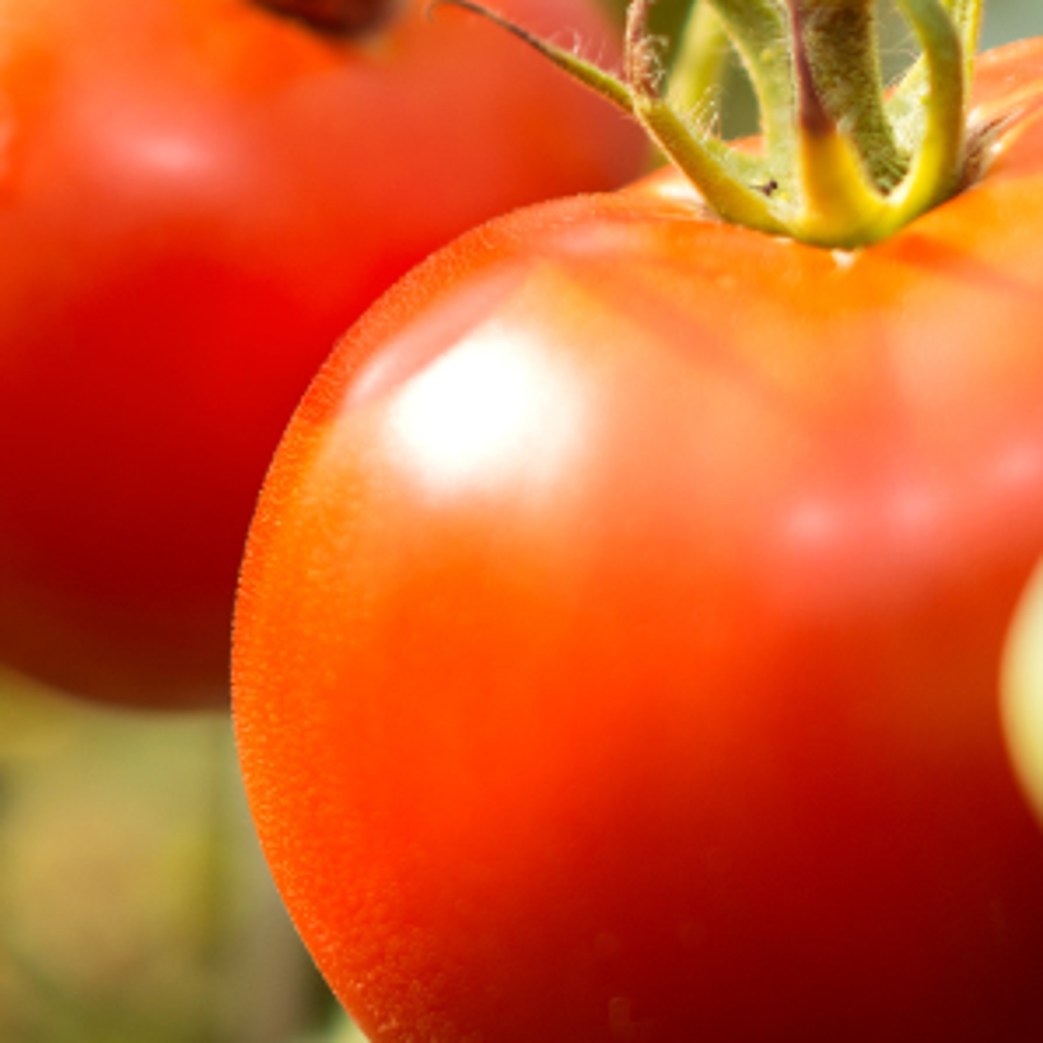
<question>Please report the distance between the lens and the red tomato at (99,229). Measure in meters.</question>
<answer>It's roughly 0.257 m from the lens.</answer>
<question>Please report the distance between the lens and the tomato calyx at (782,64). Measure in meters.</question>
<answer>It's roughly 0.222 m from the lens.</answer>
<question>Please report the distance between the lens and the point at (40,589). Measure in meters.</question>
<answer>It's roughly 0.267 m from the lens.</answer>
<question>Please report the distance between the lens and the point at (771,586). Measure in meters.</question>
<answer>It's roughly 0.200 m from the lens.</answer>
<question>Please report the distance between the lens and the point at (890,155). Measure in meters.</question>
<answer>It's roughly 0.221 m from the lens.</answer>
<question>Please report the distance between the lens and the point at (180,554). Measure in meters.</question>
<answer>It's roughly 0.262 m from the lens.</answer>
